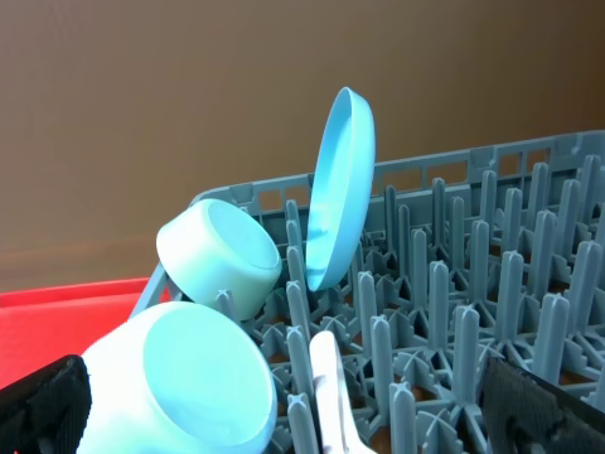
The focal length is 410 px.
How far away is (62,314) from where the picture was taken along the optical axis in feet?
1.536

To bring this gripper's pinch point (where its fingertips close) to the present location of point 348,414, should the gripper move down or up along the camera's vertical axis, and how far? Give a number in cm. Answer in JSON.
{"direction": "down", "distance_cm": 7.7}

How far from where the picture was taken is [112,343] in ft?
0.692

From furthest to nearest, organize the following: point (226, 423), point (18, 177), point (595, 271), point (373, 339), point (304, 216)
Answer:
point (18, 177) > point (304, 216) > point (595, 271) > point (373, 339) > point (226, 423)

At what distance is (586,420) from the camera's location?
0.066 m

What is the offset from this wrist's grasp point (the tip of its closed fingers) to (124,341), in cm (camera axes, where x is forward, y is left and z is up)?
(11.1, 8.7, -2.4)

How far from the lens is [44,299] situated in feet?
1.613

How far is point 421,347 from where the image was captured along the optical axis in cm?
33.1

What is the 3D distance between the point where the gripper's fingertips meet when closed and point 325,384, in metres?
0.186

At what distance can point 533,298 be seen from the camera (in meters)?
0.366

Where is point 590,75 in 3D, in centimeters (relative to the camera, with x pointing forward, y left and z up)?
(55.7, -38.3, 20.2)

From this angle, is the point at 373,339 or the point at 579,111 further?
the point at 579,111

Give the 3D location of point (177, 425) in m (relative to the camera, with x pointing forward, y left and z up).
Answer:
(0.184, 0.057, -0.091)

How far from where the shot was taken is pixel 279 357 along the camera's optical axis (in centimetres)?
34.4

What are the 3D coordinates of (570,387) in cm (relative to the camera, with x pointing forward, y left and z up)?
(27.9, -17.9, -10.7)

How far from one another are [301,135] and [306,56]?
0.106m

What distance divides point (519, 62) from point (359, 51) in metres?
0.213

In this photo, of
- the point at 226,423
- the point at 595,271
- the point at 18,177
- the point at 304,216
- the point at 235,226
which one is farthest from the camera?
the point at 18,177

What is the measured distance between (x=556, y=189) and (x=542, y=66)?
18.1 centimetres

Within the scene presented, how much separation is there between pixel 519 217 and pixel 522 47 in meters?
0.265

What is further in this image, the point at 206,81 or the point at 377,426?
the point at 206,81

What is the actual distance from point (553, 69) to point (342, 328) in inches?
18.47

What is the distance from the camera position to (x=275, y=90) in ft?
1.831

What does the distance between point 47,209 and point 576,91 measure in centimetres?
79.6

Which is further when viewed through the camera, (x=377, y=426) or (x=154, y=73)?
(x=154, y=73)

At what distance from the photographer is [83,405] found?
0.295ft

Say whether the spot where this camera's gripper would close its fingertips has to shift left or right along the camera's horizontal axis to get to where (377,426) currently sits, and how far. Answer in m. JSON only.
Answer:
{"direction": "right", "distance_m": 0.054}
